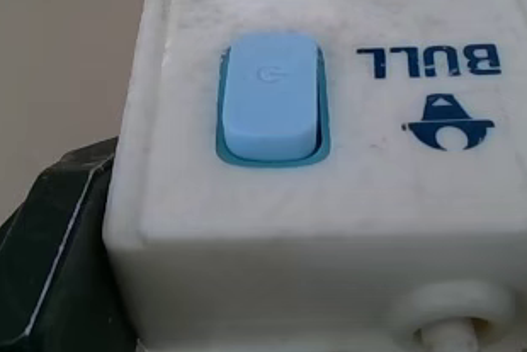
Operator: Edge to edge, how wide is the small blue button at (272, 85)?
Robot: 10 mm
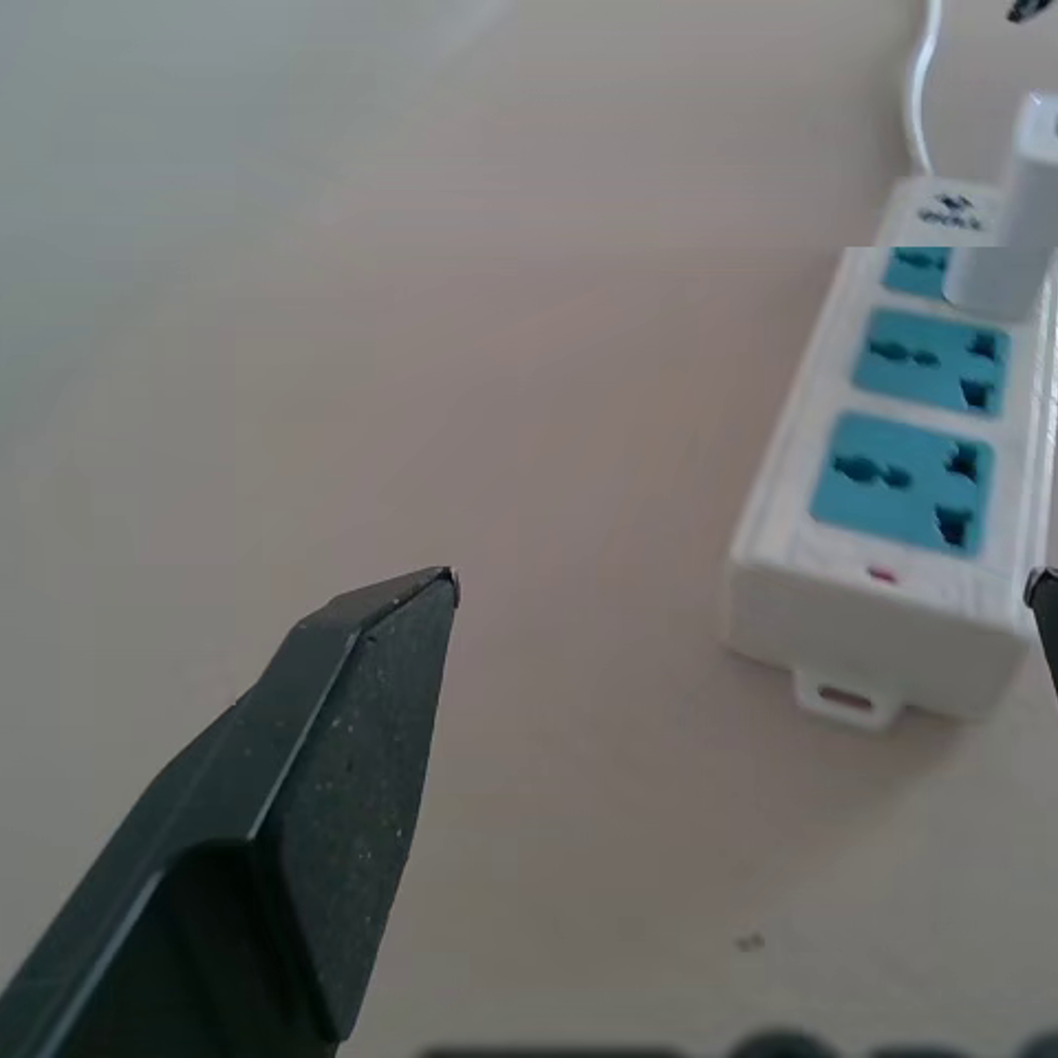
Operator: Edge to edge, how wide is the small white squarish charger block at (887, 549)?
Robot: 55 mm
